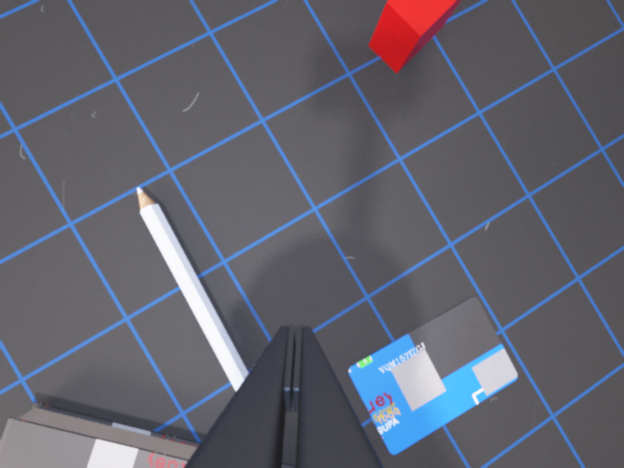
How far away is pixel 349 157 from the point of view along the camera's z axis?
19.0 cm

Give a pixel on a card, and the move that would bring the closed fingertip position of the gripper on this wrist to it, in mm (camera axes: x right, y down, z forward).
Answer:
(432, 374), offset (74, 42, 66)

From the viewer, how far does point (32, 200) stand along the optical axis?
173mm

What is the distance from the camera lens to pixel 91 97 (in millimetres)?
179

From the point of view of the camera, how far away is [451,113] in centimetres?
19.8

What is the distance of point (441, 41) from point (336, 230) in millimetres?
132

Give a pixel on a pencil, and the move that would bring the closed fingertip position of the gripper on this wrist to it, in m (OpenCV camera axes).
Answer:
(192,289), offset (-0.055, -0.009, 0.048)

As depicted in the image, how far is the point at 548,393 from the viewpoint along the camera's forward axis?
19.3 cm

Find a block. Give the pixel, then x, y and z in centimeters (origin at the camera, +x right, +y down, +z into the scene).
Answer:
[408, 29], at (4.8, -10.2, 16.4)

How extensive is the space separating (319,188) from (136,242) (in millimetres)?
103

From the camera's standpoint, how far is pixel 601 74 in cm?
20.8

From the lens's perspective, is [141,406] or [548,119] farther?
[548,119]

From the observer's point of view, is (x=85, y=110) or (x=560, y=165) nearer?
(x=85, y=110)

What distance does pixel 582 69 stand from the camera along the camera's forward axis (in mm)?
207

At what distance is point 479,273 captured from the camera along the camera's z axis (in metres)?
0.193

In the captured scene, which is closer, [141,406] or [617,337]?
[141,406]

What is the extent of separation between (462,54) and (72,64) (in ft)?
0.731

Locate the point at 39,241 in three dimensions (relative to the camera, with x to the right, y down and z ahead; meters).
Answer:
(-0.142, 0.004, 0.173)

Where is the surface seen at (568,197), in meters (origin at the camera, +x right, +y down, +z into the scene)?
(0.157, -0.022, 0.201)

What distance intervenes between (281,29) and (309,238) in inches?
4.80
